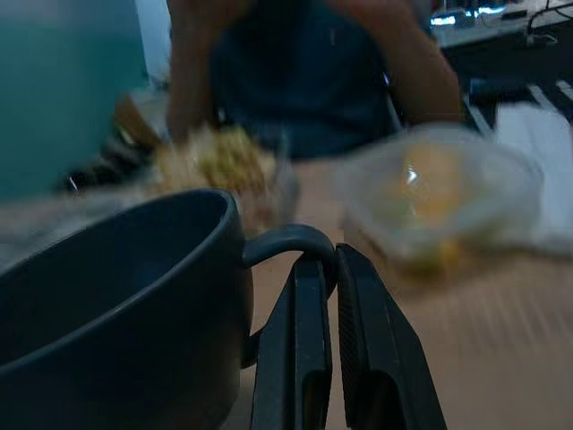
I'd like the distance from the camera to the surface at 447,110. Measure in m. 0.533
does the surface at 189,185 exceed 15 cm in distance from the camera Yes.
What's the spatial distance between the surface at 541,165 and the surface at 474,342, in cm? 17.6
